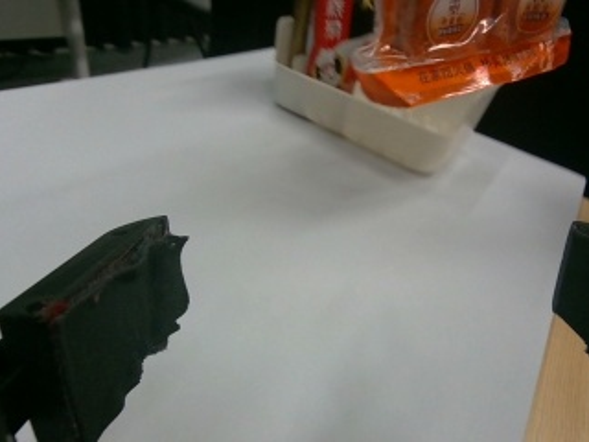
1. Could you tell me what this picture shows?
Two dark, ragged-edged gripper jaws are spread over a white surface, with a pale bin holding orange and red packages at the far side.
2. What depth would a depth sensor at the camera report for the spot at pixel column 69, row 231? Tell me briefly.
Measured from the camera, the spot at pixel column 69, row 231 is 0.266 metres away.
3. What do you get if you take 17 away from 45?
It's 28
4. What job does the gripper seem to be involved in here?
Probably handling packaged goods
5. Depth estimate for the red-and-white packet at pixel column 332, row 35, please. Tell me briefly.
The red-and-white packet at pixel column 332, row 35 is at a depth of 0.416 metres.
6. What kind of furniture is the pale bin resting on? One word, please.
Table
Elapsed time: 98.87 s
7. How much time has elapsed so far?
The elapsed time is 98.87 seconds.
